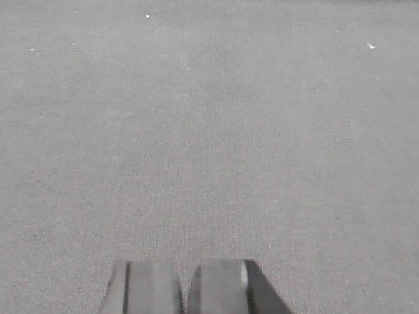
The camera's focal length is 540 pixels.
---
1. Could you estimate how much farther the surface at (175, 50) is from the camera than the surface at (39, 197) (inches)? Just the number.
8.3
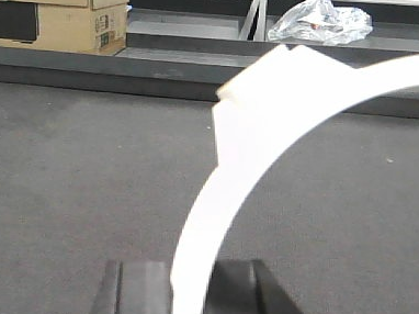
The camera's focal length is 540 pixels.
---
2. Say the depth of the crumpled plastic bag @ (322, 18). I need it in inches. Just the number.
67.3
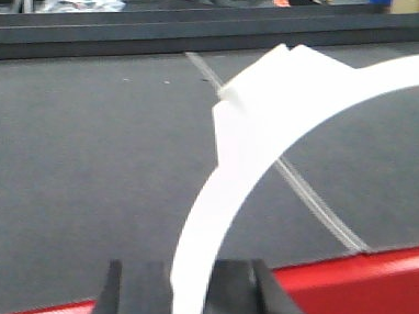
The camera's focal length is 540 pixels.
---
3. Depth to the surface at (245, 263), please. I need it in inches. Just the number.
4.6
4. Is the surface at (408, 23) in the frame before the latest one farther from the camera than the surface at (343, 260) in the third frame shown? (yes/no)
Yes.
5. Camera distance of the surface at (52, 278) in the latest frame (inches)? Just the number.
24.5
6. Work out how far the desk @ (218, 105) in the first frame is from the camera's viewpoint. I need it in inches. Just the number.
24.5
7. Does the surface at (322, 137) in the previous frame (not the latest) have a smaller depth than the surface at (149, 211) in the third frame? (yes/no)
No.
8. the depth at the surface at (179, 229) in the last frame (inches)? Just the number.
28.4
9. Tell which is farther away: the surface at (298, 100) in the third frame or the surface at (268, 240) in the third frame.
surface at (268, 240) in the third frame
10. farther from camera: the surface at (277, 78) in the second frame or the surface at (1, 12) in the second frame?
surface at (1, 12) in the second frame
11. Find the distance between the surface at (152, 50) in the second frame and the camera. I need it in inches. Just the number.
51.7
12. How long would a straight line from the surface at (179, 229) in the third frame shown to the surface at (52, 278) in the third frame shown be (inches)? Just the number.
7.0
